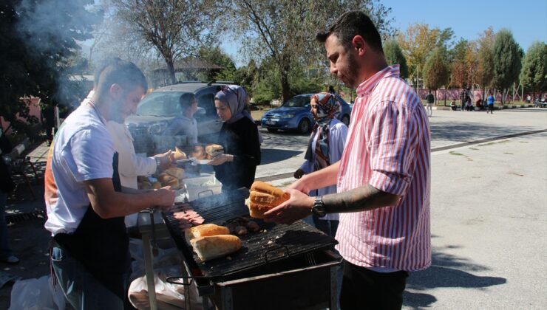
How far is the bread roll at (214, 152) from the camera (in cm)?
401.0
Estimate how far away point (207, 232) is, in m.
2.316
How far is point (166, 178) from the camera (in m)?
3.857
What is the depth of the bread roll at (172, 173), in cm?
393.4
